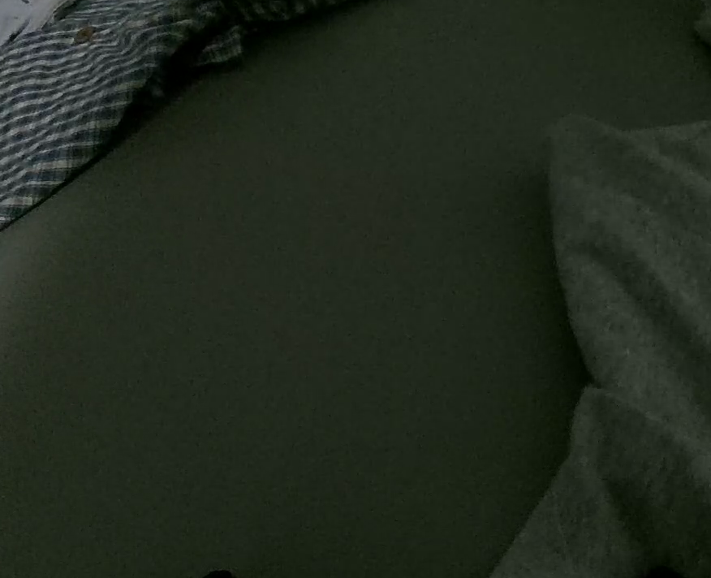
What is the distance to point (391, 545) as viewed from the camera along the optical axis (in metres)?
0.14

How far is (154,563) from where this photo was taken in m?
0.15

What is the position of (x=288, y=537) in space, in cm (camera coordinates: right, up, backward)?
(-1.9, -6.4, -14.9)

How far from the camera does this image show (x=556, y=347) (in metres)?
0.17

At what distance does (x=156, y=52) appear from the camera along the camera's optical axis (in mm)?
253

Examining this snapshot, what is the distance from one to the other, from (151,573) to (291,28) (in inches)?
10.78

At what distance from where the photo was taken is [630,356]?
0.482 ft

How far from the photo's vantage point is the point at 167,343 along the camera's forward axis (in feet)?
0.63

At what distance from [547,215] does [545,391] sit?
7.1 centimetres

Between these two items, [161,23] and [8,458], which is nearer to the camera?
[8,458]

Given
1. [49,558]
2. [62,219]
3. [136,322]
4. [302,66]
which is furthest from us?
[302,66]

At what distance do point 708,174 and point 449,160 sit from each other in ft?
0.33

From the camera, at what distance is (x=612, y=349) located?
0.15m

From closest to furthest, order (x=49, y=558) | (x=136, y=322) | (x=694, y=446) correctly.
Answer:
(x=694, y=446) → (x=49, y=558) → (x=136, y=322)

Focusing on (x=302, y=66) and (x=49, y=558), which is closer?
(x=49, y=558)

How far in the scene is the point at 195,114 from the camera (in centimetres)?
27.0

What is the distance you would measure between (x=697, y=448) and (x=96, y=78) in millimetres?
285

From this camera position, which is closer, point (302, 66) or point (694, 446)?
point (694, 446)

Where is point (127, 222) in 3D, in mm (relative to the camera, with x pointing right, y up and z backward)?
(-90, 29, -230)

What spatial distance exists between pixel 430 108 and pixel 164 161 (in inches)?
4.47

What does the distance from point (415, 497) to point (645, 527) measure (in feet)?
0.20

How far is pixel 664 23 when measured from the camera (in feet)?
1.00

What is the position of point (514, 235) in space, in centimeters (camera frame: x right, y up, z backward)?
(5.4, 2.0, -20.4)
